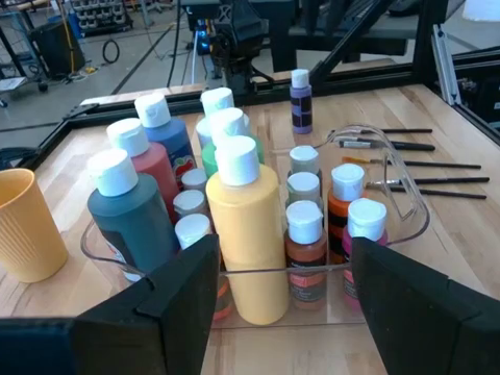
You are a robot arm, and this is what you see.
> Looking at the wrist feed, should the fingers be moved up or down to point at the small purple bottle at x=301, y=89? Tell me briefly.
Nudge it up.
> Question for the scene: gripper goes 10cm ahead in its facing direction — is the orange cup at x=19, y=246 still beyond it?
Yes
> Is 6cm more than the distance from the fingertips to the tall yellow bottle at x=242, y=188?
No
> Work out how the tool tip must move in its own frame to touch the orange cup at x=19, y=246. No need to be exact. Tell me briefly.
Go 24cm to the left, 11cm down and 20cm forward.
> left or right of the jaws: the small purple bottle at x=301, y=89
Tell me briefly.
Right, that's it.
